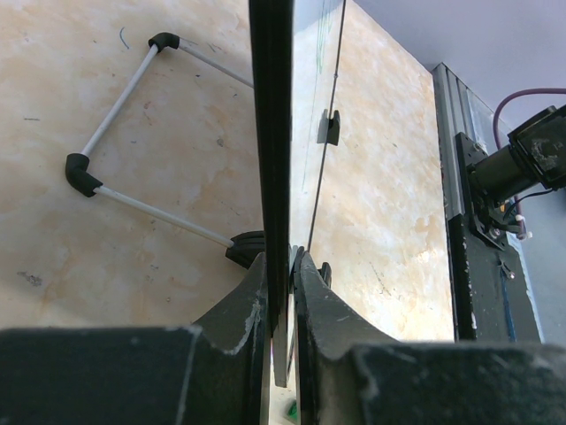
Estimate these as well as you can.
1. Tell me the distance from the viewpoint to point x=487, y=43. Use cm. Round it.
Roughly 68 cm.
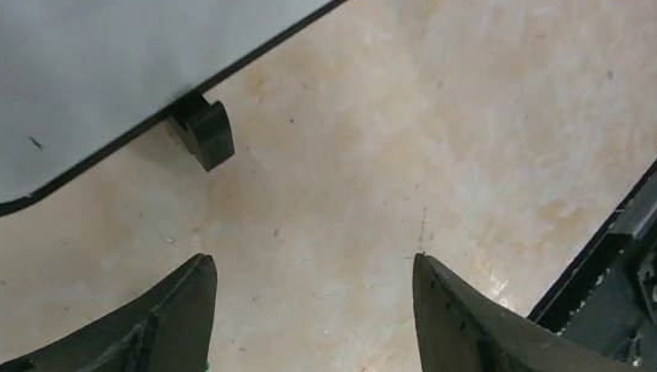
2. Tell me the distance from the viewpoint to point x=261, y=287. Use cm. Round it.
Roughly 22 cm.
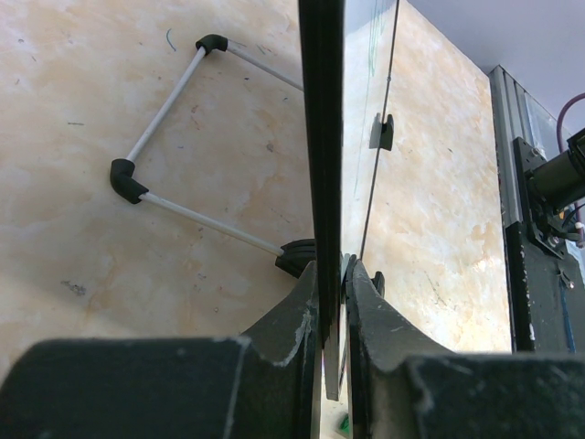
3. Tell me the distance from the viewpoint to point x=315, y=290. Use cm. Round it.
Roughly 12 cm.
